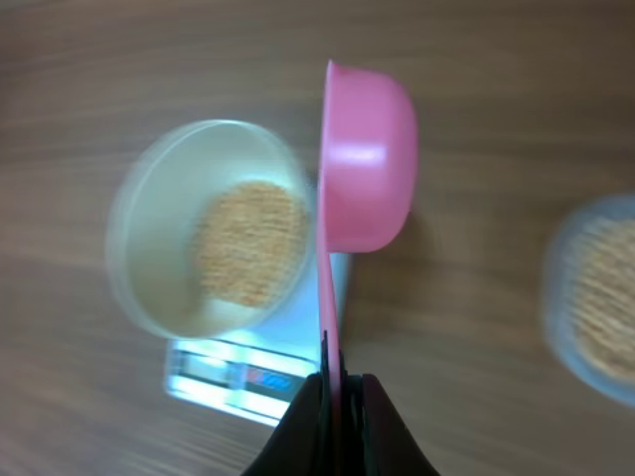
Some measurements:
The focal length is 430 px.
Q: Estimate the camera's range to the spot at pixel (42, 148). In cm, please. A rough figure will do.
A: Approx. 59 cm
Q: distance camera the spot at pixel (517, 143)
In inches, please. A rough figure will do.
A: Approx. 13 in
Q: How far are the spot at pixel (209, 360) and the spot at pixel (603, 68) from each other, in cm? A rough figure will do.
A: Approx. 41 cm
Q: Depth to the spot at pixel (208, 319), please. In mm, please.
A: Approx. 352 mm
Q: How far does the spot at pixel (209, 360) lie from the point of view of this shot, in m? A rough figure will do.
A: Approx. 0.39 m
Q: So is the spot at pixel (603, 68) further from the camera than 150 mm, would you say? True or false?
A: True
